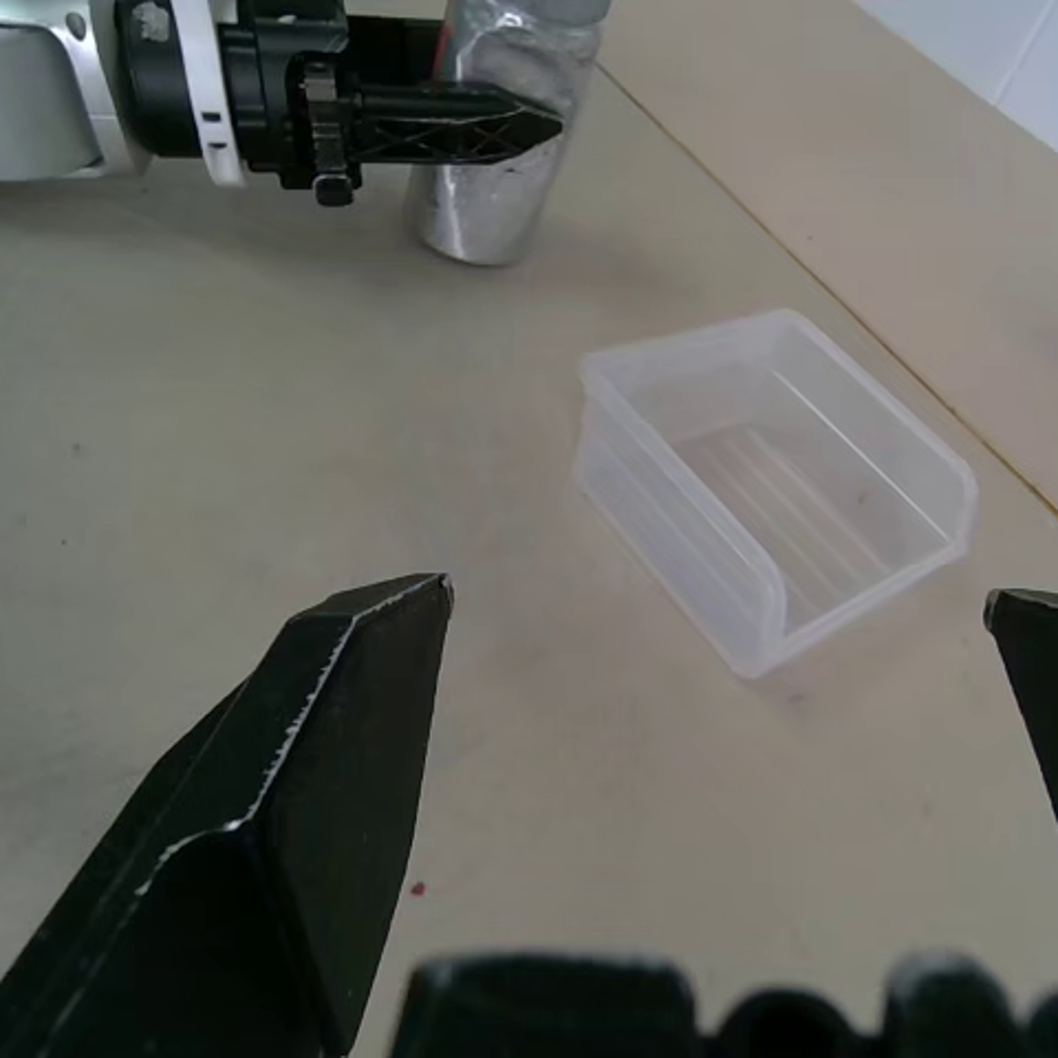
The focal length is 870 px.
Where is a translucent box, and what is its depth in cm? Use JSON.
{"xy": [768, 479], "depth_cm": 32.3}
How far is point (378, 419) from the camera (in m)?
0.289
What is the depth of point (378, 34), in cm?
29.1
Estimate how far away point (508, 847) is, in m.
0.206
